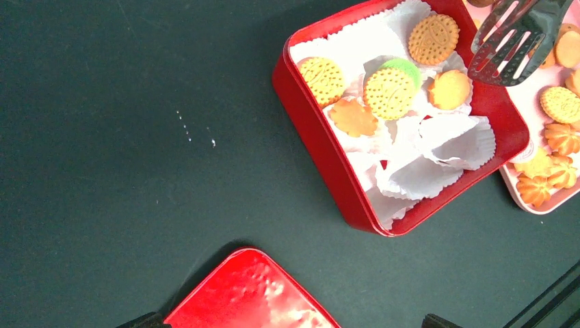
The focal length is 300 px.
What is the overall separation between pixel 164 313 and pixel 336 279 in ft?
0.494

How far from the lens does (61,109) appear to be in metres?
0.239

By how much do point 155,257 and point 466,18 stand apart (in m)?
0.353

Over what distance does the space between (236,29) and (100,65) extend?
4.80 inches

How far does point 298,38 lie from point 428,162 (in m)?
0.170

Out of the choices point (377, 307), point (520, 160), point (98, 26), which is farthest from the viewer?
point (520, 160)

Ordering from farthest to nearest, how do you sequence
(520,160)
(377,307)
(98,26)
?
(520,160)
(377,307)
(98,26)

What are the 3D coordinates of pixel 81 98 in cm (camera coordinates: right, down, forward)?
(-17.4, -5.6, 24.3)

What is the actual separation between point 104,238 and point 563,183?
0.476 meters

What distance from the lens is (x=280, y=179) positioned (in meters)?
0.275

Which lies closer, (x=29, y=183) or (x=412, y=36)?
(x=29, y=183)

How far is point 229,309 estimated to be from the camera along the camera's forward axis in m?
0.249

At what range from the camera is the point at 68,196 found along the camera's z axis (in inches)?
9.22

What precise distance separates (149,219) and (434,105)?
295 mm

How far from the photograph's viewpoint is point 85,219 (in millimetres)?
235

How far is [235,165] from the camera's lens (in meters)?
0.267

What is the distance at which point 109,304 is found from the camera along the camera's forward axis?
23.3cm

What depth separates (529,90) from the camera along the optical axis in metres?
0.353

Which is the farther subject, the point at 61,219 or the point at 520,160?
the point at 520,160

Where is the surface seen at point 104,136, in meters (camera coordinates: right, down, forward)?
(-0.156, -0.025, 0.244)

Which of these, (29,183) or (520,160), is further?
(520,160)

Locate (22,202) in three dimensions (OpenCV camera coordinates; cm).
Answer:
(-20.8, 2.8, 22.7)

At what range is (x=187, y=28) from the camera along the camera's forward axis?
269mm
